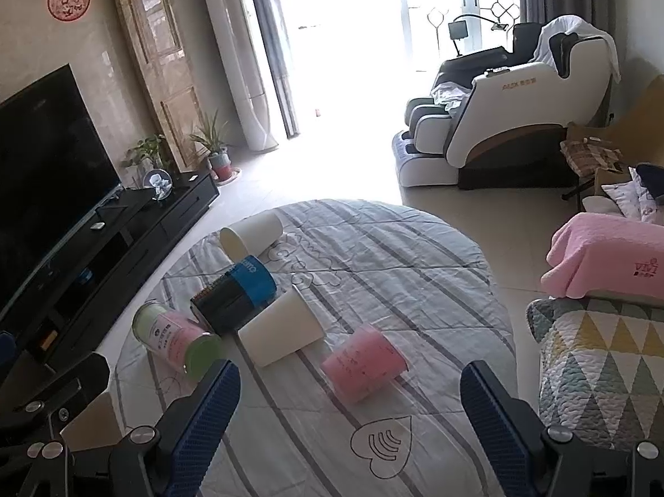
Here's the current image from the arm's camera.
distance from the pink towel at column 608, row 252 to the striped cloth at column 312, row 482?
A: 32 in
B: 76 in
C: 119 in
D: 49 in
A
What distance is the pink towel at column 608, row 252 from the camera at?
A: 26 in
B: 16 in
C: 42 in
A
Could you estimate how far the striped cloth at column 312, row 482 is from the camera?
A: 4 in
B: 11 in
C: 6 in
B
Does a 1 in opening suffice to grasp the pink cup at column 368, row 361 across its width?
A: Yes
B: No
B
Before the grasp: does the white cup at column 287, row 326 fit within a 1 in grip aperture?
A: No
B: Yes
A
